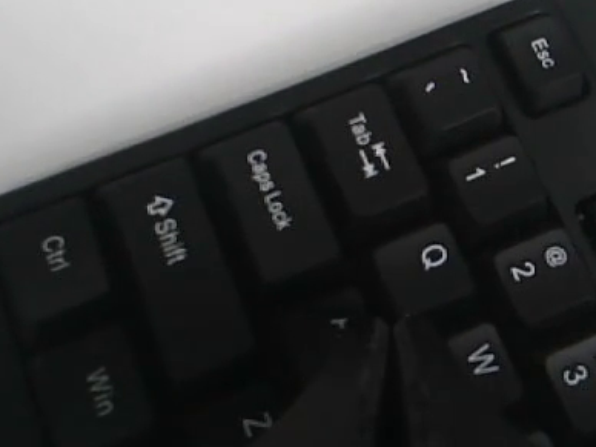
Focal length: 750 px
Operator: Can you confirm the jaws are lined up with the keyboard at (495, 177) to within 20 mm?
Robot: No
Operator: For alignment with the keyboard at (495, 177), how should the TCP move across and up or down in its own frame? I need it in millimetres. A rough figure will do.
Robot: Right: 19 mm and up: 30 mm
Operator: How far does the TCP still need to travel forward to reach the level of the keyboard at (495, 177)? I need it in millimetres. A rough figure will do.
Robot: 27 mm
